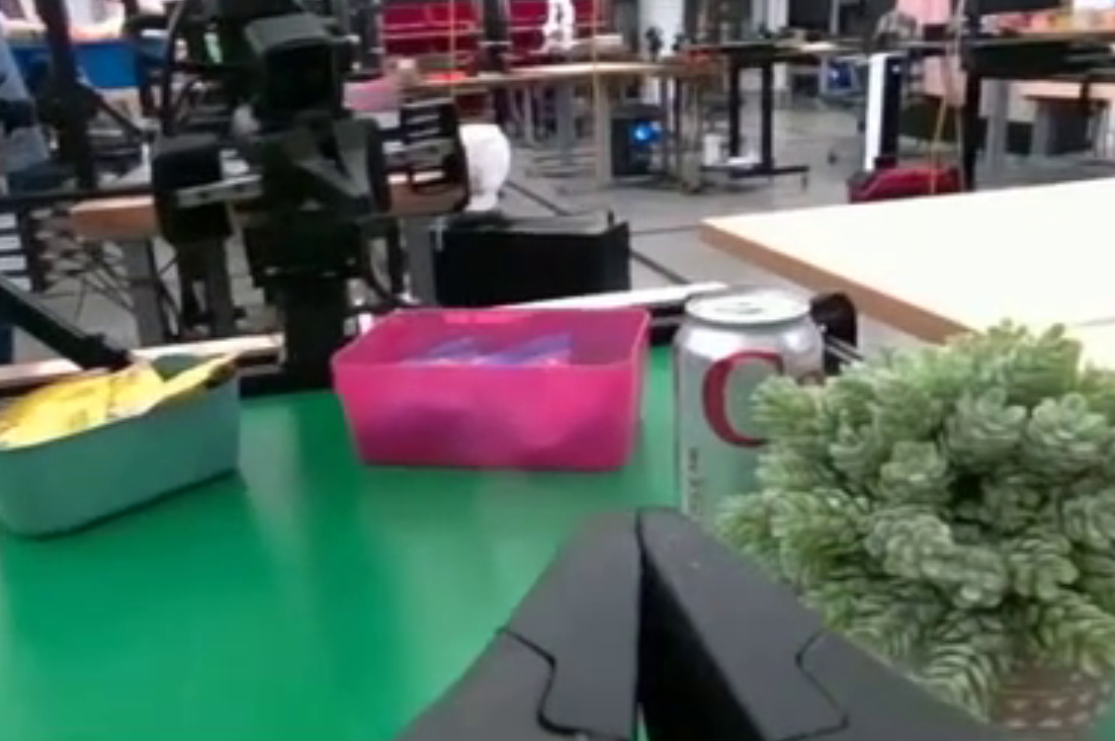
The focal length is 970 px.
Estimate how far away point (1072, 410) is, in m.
0.279
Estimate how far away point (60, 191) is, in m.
2.070
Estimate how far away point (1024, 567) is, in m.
0.278
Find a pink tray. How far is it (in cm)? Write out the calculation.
Pixel: (464, 416)
Edge pixels: (336, 389), (642, 389)
Size in pixels = 642 − 336 = 306 px
Physical size ≈ 18.6 cm
Depth = focal length × physical size ÷ size in pixels = 970 × 18.6 ÷ 306 = 59.0 cm
